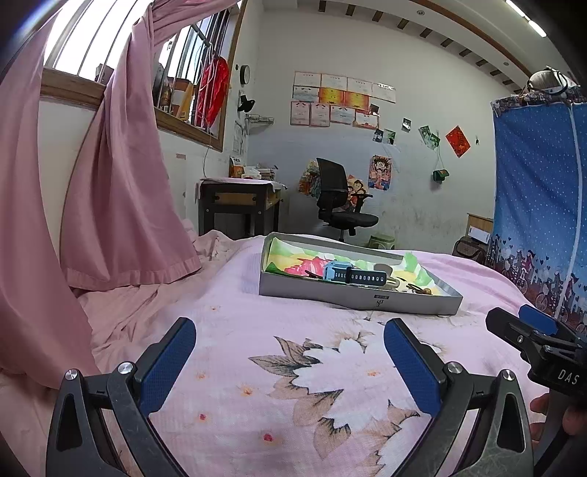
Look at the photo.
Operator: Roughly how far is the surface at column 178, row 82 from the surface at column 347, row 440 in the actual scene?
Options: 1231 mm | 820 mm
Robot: 1231 mm
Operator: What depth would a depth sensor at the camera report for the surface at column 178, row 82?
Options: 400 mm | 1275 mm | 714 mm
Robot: 714 mm
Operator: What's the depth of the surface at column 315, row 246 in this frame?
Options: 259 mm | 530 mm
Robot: 530 mm
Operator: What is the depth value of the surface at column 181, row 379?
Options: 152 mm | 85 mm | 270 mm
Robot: 152 mm
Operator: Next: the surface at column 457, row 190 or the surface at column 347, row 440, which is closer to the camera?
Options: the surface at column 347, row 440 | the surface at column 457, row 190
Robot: the surface at column 347, row 440
